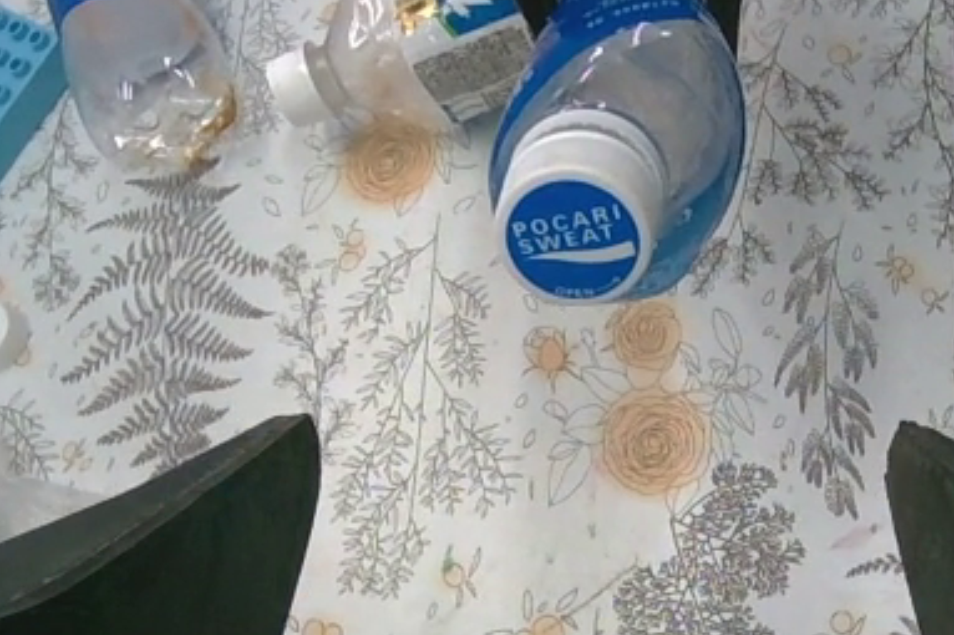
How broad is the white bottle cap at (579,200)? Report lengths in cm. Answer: Roughly 2.8 cm
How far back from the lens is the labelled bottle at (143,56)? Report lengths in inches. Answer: Roughly 15.9 in
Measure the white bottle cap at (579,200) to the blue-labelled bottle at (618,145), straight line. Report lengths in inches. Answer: Roughly 0.6 in
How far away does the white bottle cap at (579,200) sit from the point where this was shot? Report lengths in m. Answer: Roughly 0.171 m
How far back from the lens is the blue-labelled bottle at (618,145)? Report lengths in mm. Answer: Roughly 177 mm
